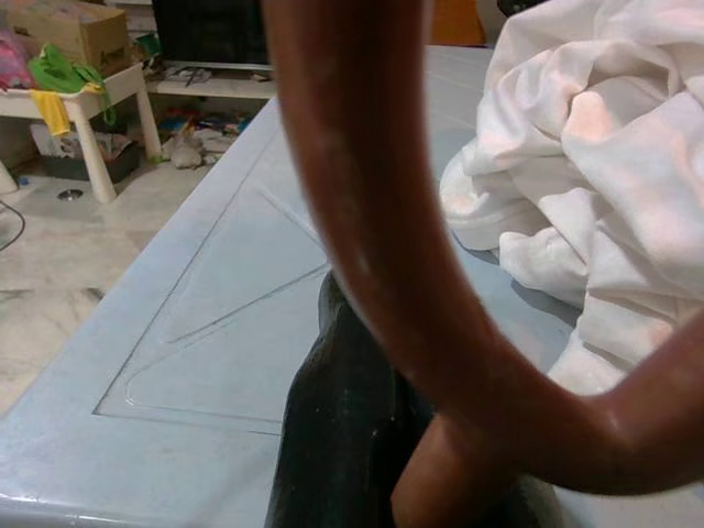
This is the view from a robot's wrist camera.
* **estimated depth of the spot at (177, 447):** 12.3cm
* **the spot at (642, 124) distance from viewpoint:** 12.3cm
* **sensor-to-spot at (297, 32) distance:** 5.0cm
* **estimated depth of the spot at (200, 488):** 11.4cm
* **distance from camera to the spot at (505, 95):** 18.0cm
